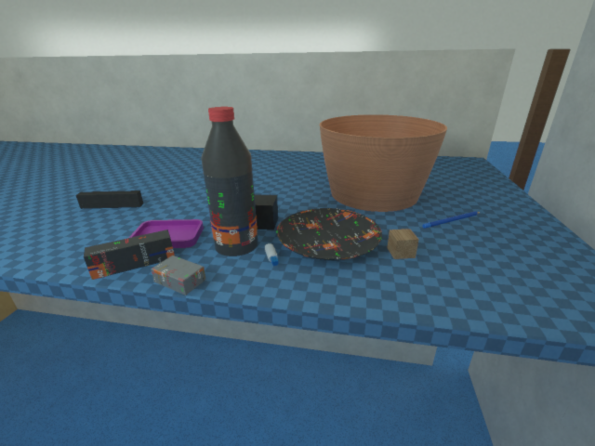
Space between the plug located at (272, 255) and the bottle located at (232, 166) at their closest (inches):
0.6
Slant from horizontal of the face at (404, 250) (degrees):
90
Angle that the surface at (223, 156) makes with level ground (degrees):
64
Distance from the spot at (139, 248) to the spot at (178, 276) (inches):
3.3
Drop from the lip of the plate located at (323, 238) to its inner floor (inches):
0.6
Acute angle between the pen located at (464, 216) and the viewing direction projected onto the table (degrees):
67
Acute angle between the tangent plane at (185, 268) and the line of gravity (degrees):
90
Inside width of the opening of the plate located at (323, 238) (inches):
5.9
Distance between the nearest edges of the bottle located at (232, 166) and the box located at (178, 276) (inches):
2.1
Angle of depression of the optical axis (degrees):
27
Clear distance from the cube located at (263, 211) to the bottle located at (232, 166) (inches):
0.7
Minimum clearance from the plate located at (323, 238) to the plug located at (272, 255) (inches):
0.5
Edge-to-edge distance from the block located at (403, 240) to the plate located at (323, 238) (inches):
0.3
